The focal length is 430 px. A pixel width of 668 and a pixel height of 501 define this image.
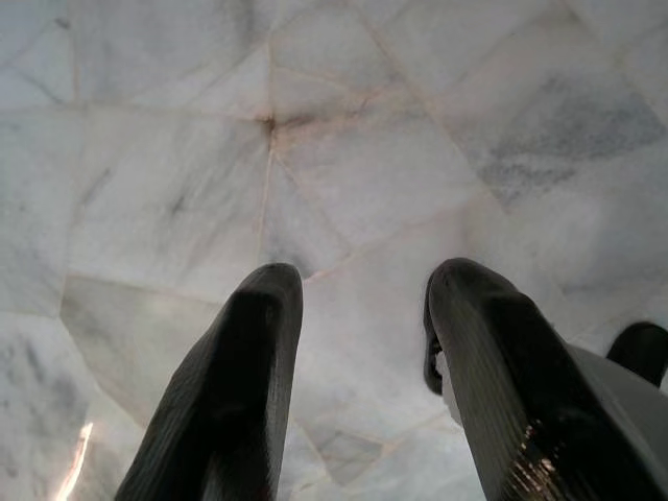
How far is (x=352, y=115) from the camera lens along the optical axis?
69.8cm

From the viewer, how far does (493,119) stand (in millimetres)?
660

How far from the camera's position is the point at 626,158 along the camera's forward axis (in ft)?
2.056

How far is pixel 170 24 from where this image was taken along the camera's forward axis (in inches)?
30.85

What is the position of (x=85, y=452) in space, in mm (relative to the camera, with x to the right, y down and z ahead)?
(-474, 370, 802)

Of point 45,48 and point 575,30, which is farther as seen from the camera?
point 45,48

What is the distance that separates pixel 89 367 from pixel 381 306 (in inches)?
22.17

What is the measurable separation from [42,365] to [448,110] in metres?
0.880

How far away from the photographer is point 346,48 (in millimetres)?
703

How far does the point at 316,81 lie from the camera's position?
0.710 metres

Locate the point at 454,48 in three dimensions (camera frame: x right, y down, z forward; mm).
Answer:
(188, -330, 672)

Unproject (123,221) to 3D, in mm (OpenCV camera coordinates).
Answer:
(-395, -63, 786)

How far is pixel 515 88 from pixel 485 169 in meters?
0.134

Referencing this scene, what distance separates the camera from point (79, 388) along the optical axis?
80.3 centimetres

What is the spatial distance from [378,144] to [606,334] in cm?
45.1

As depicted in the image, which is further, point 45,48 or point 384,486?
point 45,48

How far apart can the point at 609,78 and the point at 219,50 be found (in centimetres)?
63.5

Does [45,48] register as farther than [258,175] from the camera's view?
Yes

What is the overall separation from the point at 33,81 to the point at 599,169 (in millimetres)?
1065

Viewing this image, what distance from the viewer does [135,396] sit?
0.778 metres

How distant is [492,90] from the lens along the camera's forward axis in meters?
0.661
